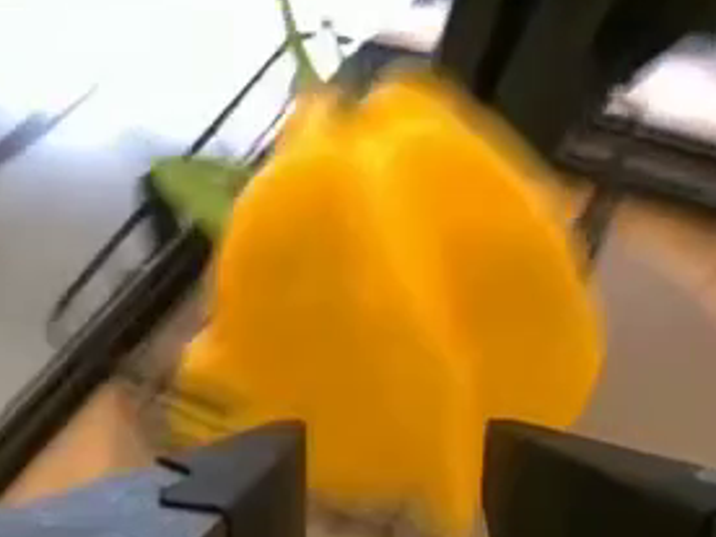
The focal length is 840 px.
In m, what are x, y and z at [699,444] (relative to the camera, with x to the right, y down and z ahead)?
(0.188, 0.098, 0.464)

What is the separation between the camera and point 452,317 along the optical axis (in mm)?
152

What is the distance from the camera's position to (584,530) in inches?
3.10

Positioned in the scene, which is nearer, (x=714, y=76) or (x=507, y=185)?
(x=507, y=185)

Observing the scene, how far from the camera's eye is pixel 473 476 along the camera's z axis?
0.150 m

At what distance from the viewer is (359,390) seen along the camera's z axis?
0.494 feet

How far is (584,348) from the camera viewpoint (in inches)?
6.25

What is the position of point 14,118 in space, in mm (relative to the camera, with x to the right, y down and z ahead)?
(-957, -417, 2321)

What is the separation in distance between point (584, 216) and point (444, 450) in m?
0.470

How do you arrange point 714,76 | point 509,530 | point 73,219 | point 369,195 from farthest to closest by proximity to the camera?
point 73,219 > point 714,76 > point 369,195 > point 509,530

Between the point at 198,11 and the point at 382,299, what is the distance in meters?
2.785

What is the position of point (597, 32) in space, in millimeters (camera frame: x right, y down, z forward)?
(52, -51, 188)

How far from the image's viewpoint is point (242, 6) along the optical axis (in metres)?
2.763

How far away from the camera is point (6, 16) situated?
278.0 cm

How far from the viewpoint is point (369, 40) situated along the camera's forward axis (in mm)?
725

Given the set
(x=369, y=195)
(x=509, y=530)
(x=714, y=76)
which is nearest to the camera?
(x=509, y=530)

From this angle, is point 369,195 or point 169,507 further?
point 369,195

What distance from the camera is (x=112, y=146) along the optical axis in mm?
2179

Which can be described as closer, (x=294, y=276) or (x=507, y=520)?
(x=507, y=520)

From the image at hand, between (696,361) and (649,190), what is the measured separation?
0.505 feet

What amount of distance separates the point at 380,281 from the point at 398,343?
1.1 centimetres

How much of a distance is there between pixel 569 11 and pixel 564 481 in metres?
0.133
